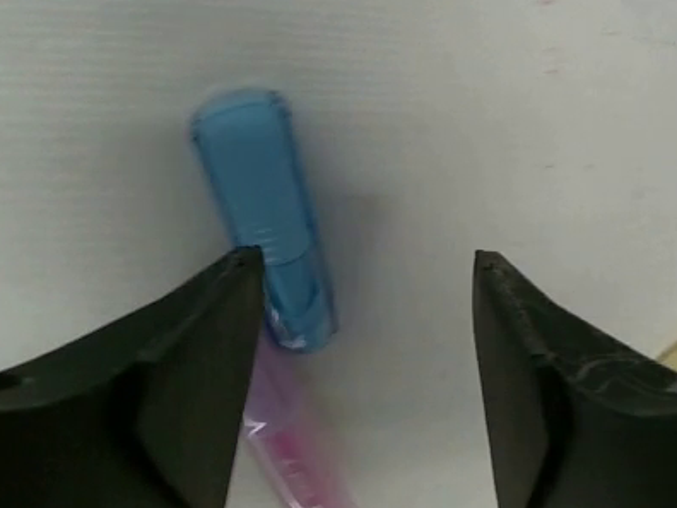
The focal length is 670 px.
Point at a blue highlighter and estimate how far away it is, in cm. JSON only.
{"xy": [243, 139], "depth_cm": 17.8}
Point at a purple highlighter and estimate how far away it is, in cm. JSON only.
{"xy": [282, 431], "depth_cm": 22.4}
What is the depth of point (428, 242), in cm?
21.6
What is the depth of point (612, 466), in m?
0.055
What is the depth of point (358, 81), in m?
0.190
